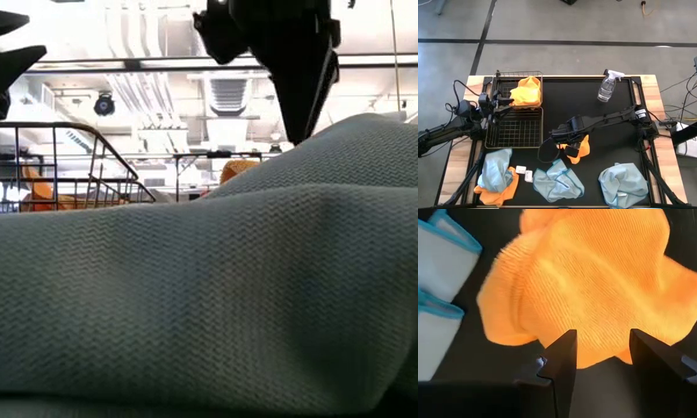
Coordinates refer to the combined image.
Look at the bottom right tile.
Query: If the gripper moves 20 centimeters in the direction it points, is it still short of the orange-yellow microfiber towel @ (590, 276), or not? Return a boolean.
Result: False
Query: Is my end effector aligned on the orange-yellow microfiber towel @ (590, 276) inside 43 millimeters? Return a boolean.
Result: True
